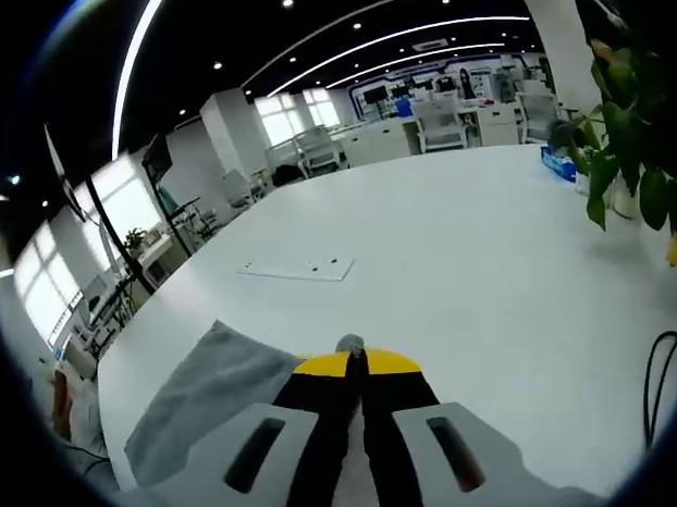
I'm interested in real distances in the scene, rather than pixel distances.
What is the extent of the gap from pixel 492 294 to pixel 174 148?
5572 millimetres

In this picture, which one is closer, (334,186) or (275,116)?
(334,186)

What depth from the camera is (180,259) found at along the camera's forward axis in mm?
2716

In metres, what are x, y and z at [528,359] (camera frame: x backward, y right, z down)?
(-0.130, 0.159, 0.092)

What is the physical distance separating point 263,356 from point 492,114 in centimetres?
248.9

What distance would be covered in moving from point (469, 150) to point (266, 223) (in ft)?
2.26

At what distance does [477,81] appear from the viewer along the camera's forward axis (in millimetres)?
3811

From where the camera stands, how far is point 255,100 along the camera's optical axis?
470.4cm

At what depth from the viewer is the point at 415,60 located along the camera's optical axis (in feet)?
14.77

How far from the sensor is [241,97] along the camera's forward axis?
371.4 centimetres

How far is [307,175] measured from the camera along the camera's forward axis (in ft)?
8.37

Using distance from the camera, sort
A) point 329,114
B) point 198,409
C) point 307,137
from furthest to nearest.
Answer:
point 329,114 → point 307,137 → point 198,409

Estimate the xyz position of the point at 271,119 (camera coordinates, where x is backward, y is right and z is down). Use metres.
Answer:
(-5.030, -1.759, -3.423)

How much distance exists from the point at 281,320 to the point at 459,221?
0.31 metres

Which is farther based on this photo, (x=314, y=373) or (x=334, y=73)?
(x=334, y=73)

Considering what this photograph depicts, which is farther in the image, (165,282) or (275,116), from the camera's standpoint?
(275,116)

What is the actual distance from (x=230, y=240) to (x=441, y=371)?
714mm

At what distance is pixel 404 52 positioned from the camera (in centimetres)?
434.0

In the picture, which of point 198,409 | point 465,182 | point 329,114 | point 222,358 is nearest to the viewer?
point 198,409

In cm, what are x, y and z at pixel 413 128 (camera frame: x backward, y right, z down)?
(-220.2, 81.4, -138.4)

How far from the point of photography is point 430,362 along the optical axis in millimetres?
177

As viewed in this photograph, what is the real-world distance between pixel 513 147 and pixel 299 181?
2.30m

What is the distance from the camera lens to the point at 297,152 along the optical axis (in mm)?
2715
